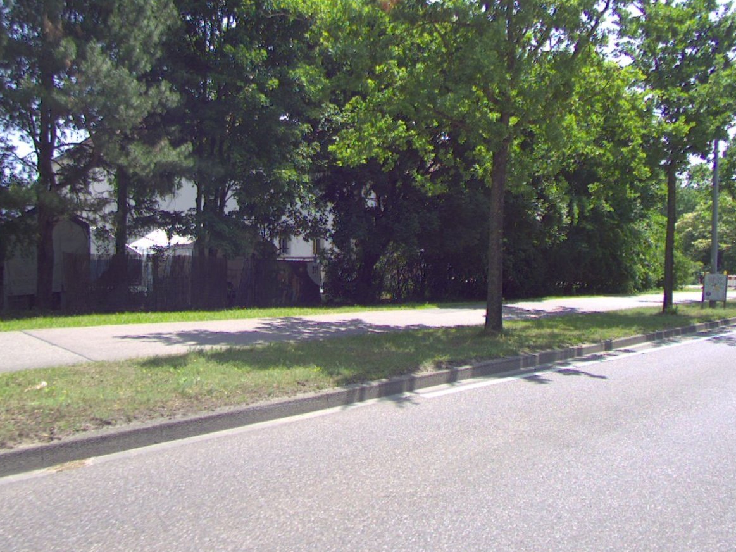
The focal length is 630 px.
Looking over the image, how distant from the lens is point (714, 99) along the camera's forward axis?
16.0 m

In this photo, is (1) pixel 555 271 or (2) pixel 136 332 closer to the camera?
(2) pixel 136 332

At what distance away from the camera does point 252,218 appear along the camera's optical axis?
21.6 metres

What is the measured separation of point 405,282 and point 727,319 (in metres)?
13.3

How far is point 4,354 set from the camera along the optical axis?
296 inches

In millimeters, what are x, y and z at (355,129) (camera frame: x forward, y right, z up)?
(13349, -272, 2984)

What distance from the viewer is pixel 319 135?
20675 millimetres

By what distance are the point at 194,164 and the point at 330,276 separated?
463 inches

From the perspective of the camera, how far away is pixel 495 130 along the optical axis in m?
10.8

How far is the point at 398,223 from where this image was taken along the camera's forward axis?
20507 millimetres

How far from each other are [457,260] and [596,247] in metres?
6.43

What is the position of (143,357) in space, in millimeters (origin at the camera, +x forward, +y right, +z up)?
(7834, -2904, -1026)

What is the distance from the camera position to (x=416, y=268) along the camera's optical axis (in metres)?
30.2

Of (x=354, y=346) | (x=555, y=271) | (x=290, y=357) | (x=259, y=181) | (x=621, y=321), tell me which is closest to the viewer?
(x=290, y=357)

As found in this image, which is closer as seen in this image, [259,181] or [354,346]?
[354,346]

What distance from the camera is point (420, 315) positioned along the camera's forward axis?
15576 millimetres

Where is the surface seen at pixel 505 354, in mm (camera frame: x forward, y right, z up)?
(9693, 1975, -1107)

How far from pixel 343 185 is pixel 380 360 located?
14.3 m

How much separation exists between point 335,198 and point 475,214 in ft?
15.6

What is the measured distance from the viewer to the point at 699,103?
17014 mm

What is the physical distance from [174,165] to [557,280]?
76.7 ft

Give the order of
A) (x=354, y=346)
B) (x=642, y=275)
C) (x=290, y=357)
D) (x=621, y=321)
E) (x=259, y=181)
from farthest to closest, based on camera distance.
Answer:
1. (x=642, y=275)
2. (x=259, y=181)
3. (x=621, y=321)
4. (x=354, y=346)
5. (x=290, y=357)

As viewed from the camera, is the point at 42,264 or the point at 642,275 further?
the point at 642,275
